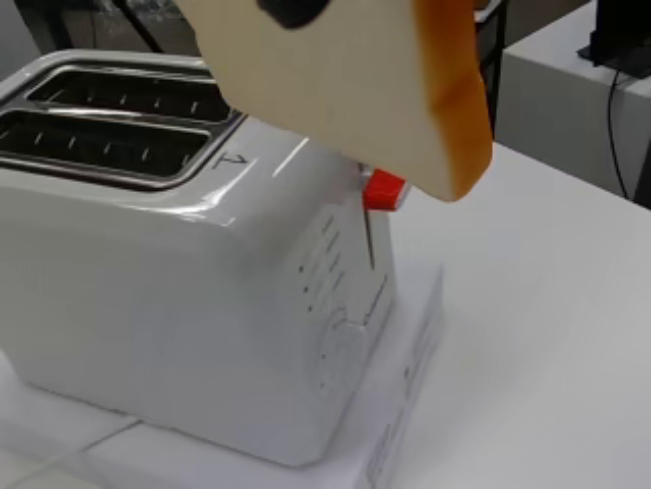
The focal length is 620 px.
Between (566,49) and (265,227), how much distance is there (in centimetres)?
133.9

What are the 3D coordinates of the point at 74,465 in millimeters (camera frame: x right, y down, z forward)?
(-165, 143, 404)

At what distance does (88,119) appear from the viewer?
1.106ft

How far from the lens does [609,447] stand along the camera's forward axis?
402 millimetres

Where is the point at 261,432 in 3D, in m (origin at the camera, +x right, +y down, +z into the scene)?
(-0.038, 0.106, 0.348)

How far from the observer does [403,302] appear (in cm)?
45.2

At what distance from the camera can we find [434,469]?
40.7 centimetres

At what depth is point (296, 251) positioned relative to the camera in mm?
280

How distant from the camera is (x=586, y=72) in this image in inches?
51.71

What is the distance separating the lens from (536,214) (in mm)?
581

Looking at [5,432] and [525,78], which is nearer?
[5,432]

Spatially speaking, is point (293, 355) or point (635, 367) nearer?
point (293, 355)

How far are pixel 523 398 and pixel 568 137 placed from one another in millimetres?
1102

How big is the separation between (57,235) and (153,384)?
0.357ft

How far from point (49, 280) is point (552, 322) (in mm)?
361

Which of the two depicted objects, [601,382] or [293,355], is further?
[601,382]

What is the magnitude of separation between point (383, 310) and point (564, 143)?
45.12 inches

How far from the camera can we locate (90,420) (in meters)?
0.41

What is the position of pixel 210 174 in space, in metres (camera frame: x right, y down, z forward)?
(-0.054, -0.032, 0.281)

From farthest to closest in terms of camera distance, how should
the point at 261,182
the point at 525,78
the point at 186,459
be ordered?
the point at 525,78 > the point at 186,459 > the point at 261,182

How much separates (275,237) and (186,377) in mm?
119

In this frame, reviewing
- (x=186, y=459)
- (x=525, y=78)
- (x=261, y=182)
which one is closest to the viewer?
(x=261, y=182)

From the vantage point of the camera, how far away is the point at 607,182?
1.37 meters
